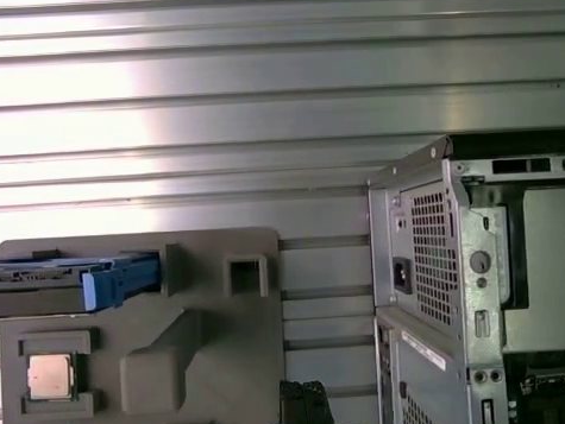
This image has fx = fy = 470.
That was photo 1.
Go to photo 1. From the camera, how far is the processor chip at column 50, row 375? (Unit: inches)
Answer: 13.5
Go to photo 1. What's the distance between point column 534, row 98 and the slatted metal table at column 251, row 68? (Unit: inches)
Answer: 9.2
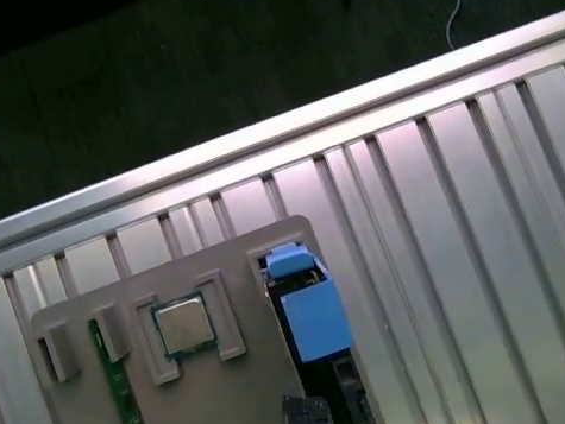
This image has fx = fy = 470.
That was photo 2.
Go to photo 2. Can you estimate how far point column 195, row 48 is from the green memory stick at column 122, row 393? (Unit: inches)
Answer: 40.5
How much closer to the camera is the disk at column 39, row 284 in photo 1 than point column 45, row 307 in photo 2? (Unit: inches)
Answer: 4.3
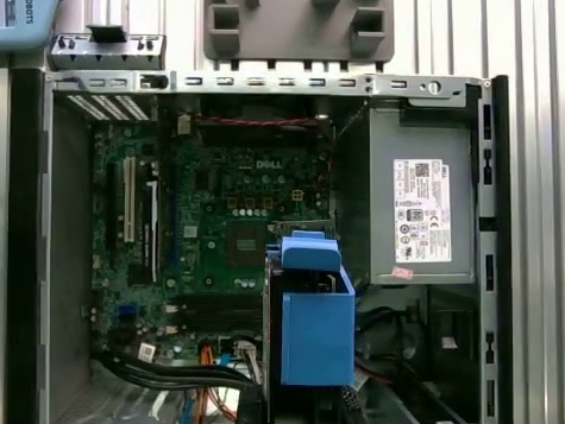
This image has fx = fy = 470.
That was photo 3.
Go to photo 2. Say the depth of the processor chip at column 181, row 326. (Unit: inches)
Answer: 12.2
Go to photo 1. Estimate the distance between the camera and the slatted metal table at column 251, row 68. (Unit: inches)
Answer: 14.9
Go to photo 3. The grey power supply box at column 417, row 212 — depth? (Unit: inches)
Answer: 14.0
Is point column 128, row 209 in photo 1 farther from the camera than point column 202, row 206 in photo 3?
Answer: no
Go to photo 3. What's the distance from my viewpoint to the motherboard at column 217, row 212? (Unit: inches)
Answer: 19.2
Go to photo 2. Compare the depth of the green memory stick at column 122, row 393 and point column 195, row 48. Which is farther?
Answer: point column 195, row 48
